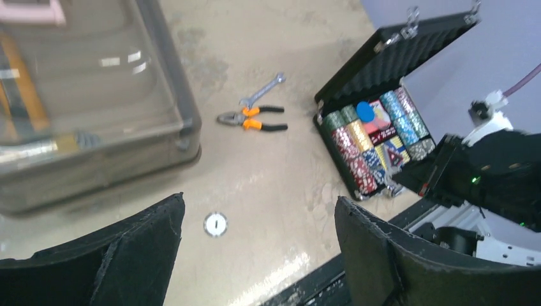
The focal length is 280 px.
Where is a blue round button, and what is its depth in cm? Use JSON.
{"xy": [365, 111], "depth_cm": 61.8}
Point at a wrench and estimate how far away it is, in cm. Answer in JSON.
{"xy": [247, 101], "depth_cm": 54.9}
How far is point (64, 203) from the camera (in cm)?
29.9
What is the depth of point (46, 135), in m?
0.232
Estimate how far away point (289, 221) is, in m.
0.514
